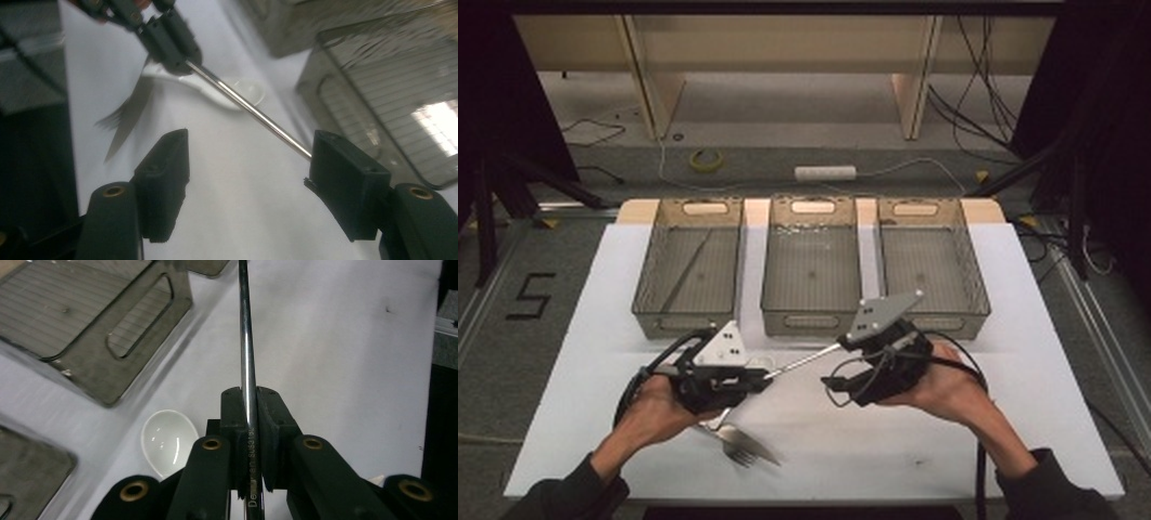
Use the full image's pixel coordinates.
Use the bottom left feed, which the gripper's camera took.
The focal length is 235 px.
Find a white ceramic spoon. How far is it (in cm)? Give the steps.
Position in the image: (167, 441)
Edge pixels: (147, 460), (189, 419)
Apparent span = sqrt((189 - 147)^2 + (460 - 419)^2) = 59 px
True span: about 4.4 cm
Depth = focal length * true span / apparent span = 235 * 4.4 / 59 = 17.5 cm
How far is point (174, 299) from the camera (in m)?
0.23
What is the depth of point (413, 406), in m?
0.20
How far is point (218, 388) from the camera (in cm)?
21.4
